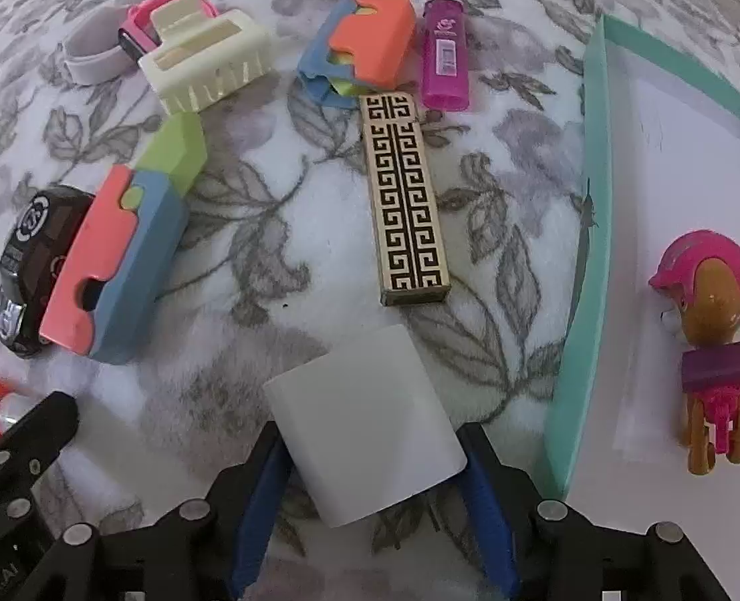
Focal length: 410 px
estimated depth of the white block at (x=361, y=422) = 0.097m
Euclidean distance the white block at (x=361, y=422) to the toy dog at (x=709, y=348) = 0.113m
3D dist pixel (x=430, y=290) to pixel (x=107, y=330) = 0.102m
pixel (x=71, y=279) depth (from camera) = 0.116m
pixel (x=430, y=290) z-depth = 0.120m
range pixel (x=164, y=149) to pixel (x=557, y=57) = 0.191m
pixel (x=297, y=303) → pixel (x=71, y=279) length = 0.082m
